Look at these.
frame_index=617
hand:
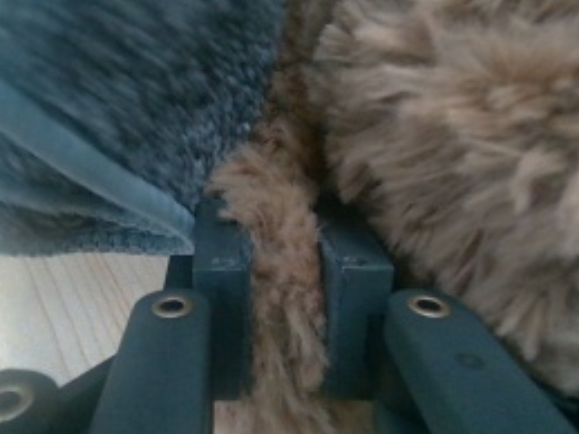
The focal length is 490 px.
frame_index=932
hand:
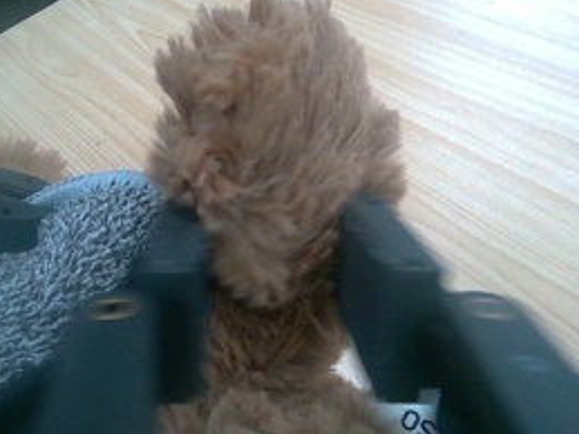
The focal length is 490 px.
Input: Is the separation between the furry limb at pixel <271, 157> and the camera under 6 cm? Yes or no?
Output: no
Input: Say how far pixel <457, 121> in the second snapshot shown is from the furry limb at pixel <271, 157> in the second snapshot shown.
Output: 21.1 cm
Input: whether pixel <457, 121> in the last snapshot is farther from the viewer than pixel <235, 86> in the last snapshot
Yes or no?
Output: yes
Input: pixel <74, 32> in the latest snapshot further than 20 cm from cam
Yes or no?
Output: yes
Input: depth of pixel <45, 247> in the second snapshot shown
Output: 11.9 cm
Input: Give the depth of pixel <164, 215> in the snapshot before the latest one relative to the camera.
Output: 8.2 cm
